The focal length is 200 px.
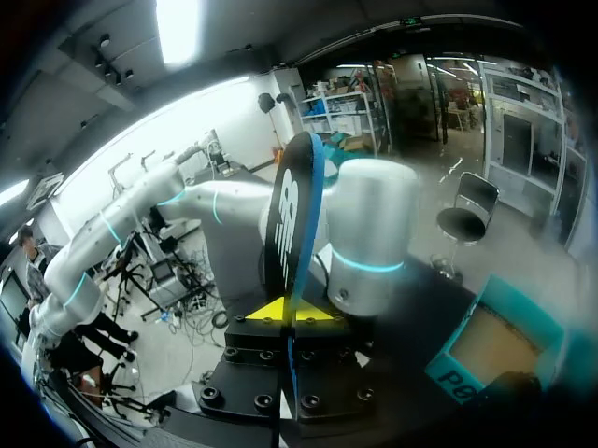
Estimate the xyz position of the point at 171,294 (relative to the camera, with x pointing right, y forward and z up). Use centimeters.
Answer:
(-130.9, 174.9, -73.9)

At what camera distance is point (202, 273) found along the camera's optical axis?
6.905 ft

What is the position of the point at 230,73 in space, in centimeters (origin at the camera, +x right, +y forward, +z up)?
(-147.6, 345.7, 361.2)

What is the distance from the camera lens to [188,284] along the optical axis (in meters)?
1.887

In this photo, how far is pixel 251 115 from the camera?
4.250 m

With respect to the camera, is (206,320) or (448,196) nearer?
(206,320)

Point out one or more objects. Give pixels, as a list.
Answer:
- insole (291,243)

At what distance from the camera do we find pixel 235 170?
2.542m

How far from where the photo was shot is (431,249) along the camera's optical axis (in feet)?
4.998

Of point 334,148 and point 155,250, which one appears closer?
point 155,250

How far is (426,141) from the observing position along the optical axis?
3927 millimetres

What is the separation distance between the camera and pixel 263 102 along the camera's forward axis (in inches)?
155.01

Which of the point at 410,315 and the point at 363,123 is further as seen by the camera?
the point at 363,123

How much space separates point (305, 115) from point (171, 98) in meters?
3.300

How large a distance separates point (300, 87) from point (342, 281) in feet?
17.997

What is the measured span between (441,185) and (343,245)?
304.2 centimetres

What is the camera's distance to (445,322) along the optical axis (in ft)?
1.326

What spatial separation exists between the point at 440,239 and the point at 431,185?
1.232 m
